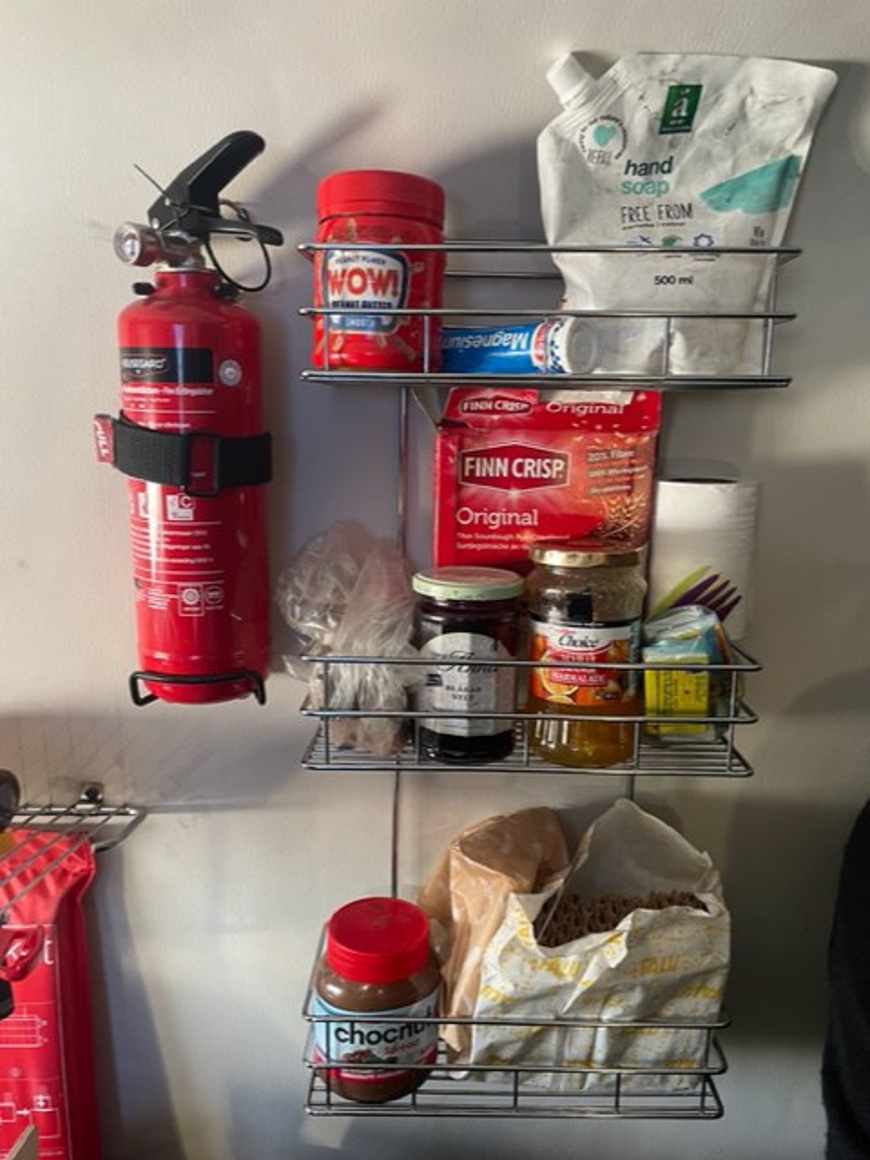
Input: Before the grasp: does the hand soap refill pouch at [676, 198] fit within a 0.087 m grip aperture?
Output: no
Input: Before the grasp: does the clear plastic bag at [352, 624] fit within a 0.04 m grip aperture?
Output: no
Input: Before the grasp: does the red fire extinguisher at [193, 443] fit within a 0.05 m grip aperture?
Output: no
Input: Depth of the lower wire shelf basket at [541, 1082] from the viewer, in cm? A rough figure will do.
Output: 76
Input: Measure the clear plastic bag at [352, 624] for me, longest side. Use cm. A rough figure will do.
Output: 14
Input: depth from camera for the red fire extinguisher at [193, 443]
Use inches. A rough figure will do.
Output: 28
